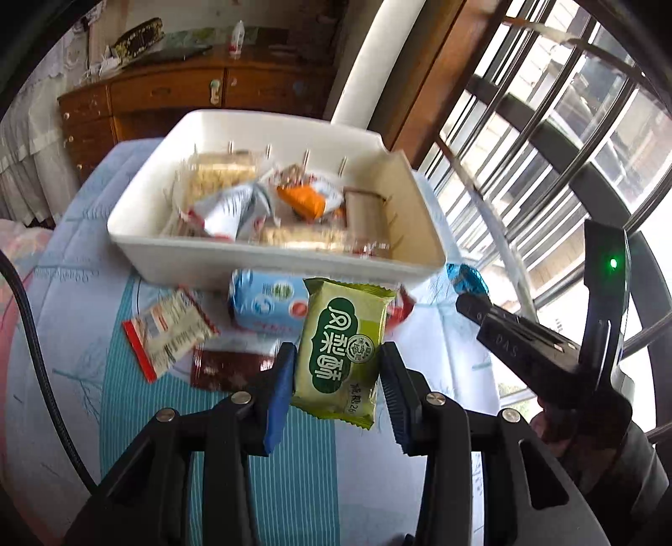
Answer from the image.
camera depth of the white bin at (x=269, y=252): 18 centimeters.
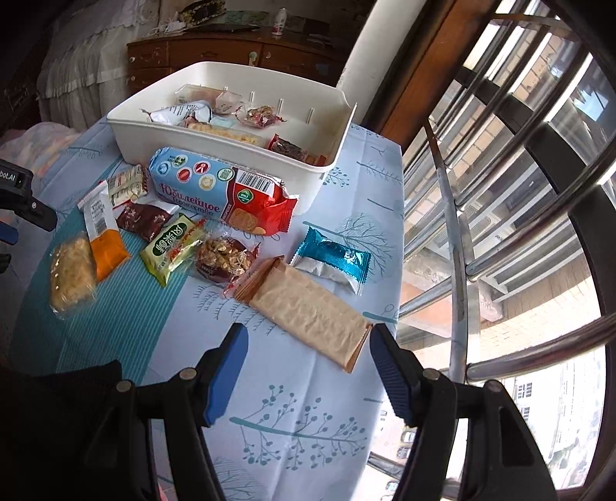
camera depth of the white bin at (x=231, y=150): 20 centimeters.
